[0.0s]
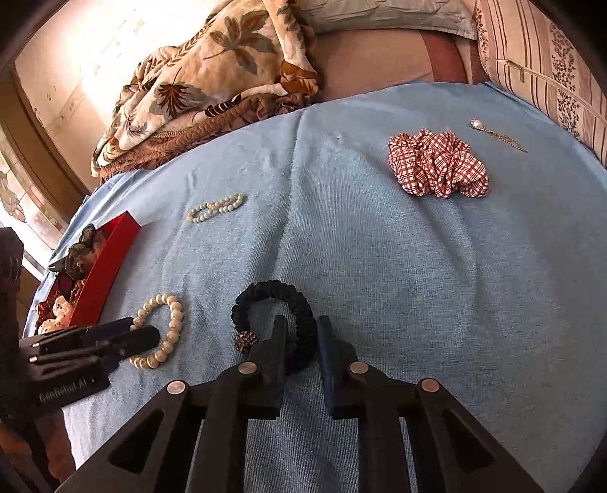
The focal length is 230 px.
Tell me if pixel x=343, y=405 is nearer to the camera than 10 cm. Yes
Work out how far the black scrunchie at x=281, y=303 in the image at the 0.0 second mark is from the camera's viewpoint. 14.3 cm
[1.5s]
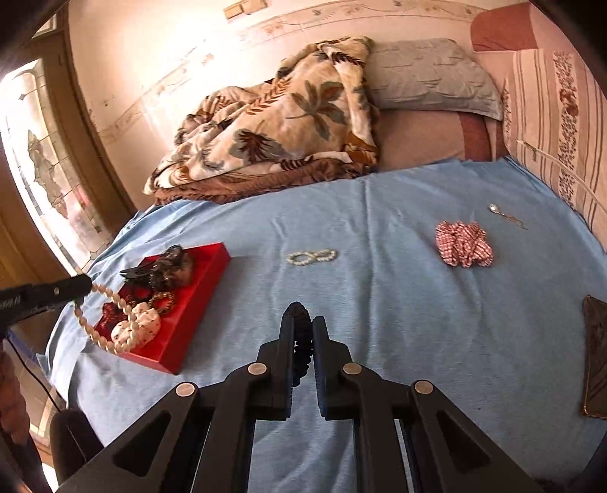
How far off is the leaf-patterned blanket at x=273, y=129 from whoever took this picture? 49.0 cm
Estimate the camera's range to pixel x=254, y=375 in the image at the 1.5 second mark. 7.2 cm
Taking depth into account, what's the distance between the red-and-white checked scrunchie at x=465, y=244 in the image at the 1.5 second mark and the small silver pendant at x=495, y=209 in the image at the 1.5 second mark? 16.1 cm
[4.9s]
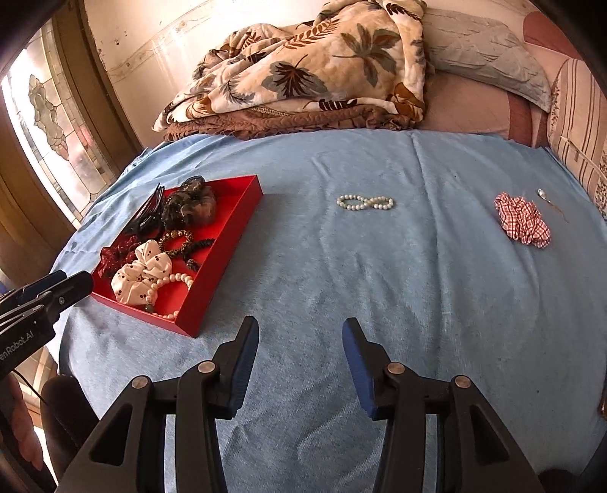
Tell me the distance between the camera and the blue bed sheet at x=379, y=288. 20.9 cm
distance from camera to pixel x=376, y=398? 6.5 cm
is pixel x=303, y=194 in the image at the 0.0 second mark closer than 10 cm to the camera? No
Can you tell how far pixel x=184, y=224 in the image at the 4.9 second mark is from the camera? 31.3 cm
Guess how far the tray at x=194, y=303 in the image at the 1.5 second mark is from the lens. 30.3 cm
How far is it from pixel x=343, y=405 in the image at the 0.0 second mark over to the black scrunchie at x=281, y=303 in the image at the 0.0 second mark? 8.5 cm
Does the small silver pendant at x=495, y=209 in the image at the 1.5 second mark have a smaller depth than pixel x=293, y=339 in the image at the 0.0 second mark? No
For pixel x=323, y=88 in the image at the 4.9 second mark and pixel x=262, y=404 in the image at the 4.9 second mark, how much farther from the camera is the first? 23.9 cm
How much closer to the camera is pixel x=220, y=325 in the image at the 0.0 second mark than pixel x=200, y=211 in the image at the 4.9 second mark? 15.9 cm
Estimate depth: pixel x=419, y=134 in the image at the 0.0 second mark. 15.6 cm
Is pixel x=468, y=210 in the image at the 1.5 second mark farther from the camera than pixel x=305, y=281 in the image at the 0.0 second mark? Yes
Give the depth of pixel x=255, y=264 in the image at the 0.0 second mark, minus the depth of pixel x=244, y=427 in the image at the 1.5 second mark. 12.0 cm
